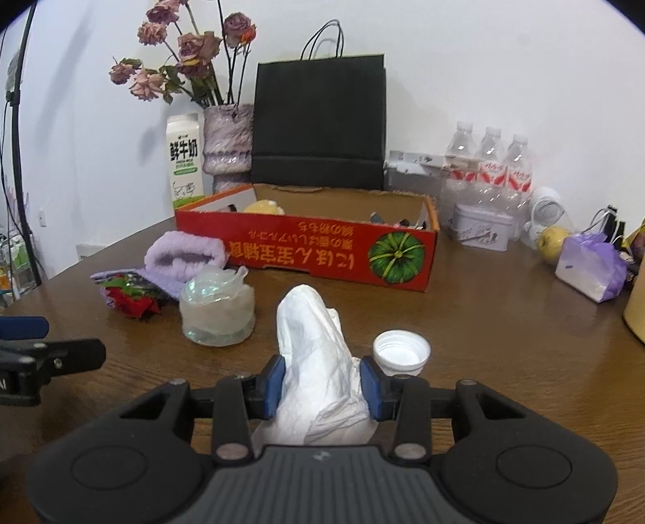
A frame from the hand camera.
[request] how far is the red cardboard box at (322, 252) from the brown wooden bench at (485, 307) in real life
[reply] Around 191 millimetres.
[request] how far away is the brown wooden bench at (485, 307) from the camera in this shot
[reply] Around 294 millimetres.
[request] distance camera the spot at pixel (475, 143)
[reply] Around 540 millimetres.
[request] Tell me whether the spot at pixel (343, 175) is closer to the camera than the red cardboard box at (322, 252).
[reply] No.
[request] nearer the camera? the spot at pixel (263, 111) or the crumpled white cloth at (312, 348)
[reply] The crumpled white cloth at (312, 348).
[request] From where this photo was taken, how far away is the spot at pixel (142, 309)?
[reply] Around 246 millimetres.
